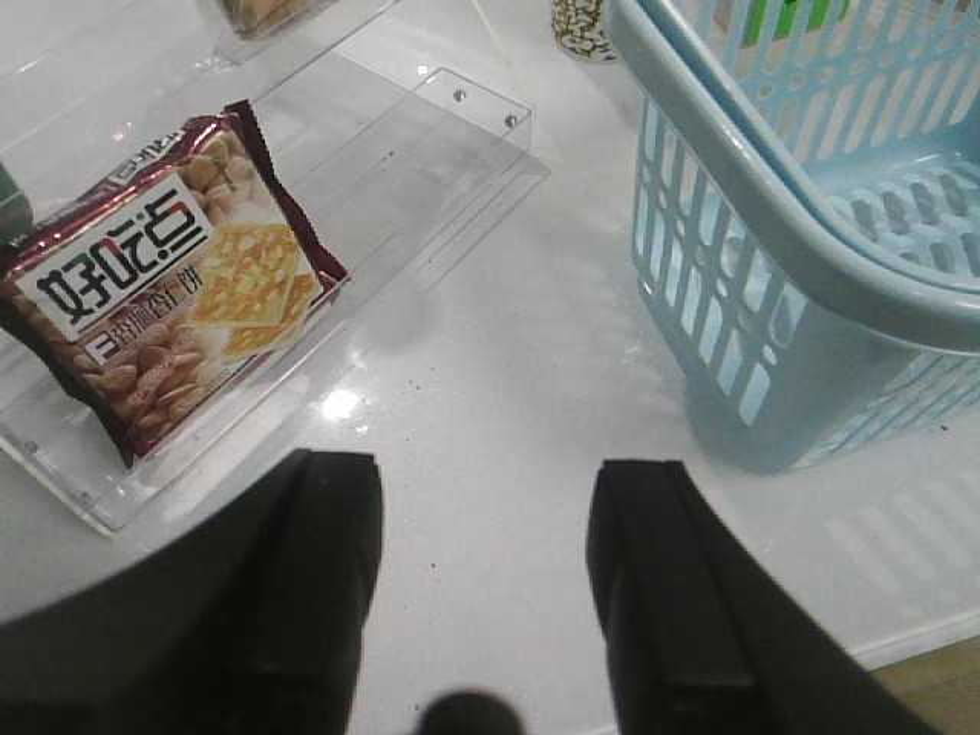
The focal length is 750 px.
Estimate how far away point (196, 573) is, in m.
0.080
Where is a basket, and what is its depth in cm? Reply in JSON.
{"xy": [807, 228], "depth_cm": 22.9}
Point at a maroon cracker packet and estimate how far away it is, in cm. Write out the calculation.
Pixel: (186, 268)
Edge pixels: (48, 367), (292, 200)
Size in the image = √((292 − 48)² + (367 − 200)²) = 296 px
Physical size ≈ 13.7 cm
Distance from the camera = focal length × physical size ÷ size in the image = 750 × 13.7 ÷ 296 = 34.7 cm
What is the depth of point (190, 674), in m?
0.069
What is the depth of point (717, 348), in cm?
36.2
